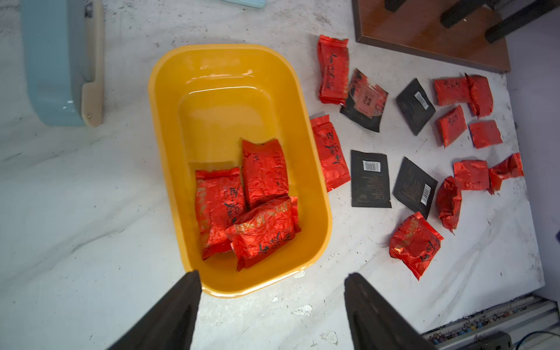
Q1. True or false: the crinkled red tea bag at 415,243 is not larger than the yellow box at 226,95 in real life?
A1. True

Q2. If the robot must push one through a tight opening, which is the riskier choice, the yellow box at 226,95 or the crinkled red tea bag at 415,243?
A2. The yellow box

